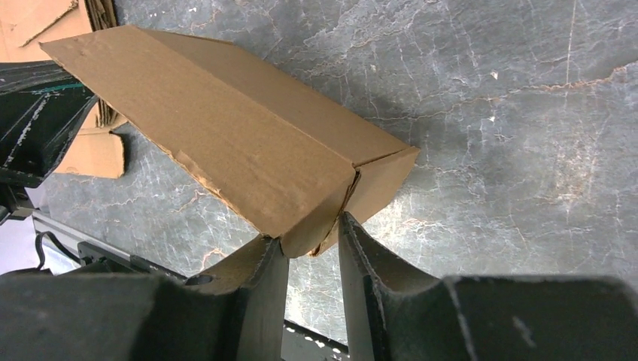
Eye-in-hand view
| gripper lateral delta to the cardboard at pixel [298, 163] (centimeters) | left by 0.6 |
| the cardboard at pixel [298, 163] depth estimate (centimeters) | 13.6 |
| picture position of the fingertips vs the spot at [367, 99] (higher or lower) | lower |
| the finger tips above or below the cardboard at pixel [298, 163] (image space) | below |
